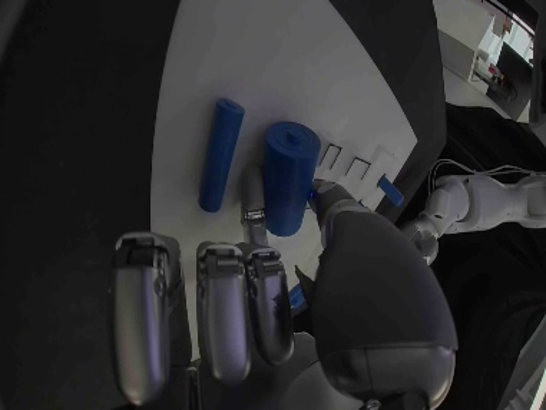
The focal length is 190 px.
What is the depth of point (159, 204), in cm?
9.7
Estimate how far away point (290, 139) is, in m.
0.10
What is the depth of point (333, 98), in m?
0.13
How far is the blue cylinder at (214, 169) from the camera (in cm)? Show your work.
Real size ≈ 5.0 cm
Edges: (205, 209), (231, 102)
Apparent size = sqrt((231 - 205)^2 + (209 - 102)^2) = 110 px
Distance = focal length * real size / apparent size = 190 * 5.0 / 110 = 8.6 cm
